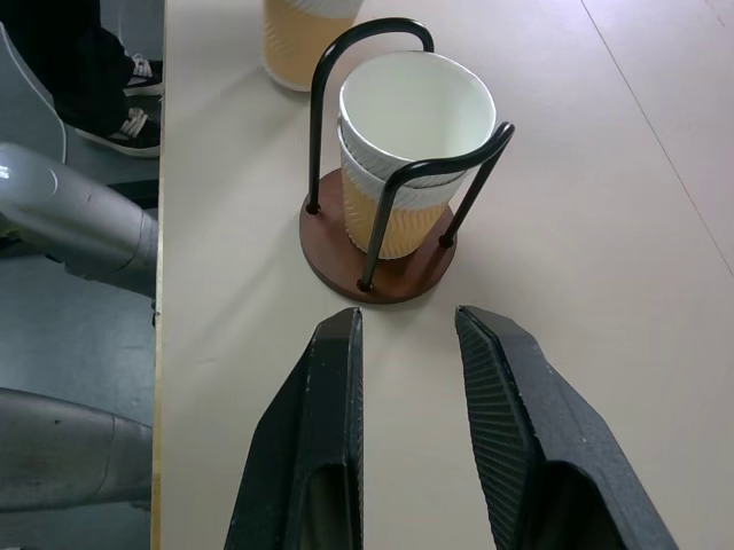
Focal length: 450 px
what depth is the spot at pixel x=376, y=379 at 26.9 centimeters
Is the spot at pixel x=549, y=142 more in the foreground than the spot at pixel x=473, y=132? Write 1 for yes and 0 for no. 0
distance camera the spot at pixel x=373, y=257 24.5 centimeters
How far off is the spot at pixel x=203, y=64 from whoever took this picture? 35.5 centimeters
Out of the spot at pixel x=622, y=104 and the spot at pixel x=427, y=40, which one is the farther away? the spot at pixel x=622, y=104
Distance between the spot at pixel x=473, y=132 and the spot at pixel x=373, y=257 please 8.1 centimeters
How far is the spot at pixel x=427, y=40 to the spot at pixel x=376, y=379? 18.9 centimeters
